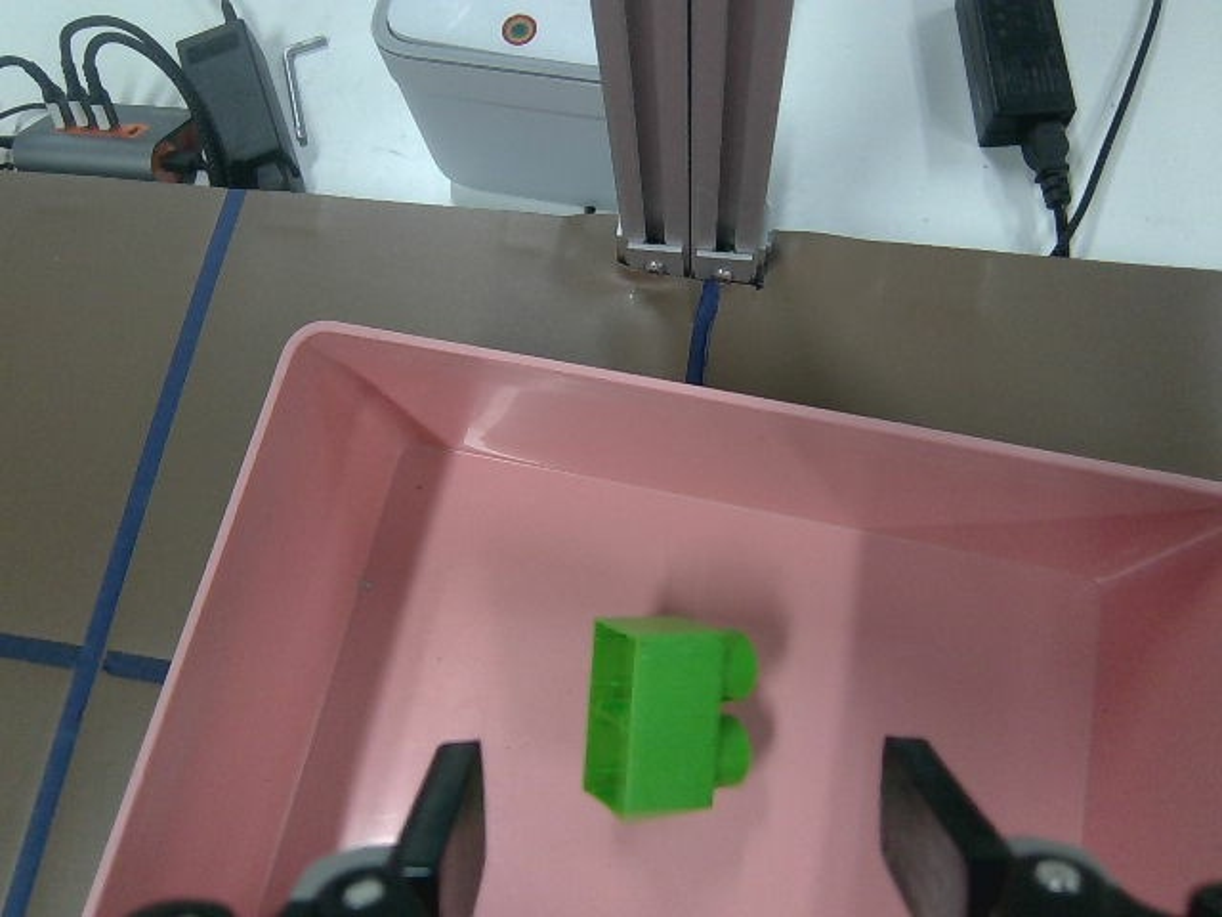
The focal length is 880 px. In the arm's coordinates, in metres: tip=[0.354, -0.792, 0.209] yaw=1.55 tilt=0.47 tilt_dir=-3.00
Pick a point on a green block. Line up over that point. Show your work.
Green block: at (663, 746)
Where the gripper would land: (692, 790)
Error right in the picture ≈ -0.009 m
Error up in the picture ≈ 0.014 m
Picture right, in the arm's axes = (cos(yaw), sin(yaw)) = (cos(1.55), sin(1.55)) = (0.021, 1.000)
Picture up, in the arm's axes = (-sin(yaw), cos(yaw)) = (-1.000, 0.021)
Move = error right × picture right + error up × picture up = -0.009 × (0.021, 1.000) + 0.014 × (-1.000, 0.021) = (-0.014, -0.009) m
New position = tip + move = (0.354, -0.792) + (-0.014, -0.009) = (0.340, -0.801) m
Distance to move = √((-0.014)² + (-0.009)²) = 0.017 m
Lined up already (within 0.02 m)? 0.017 < 0.02, so yes
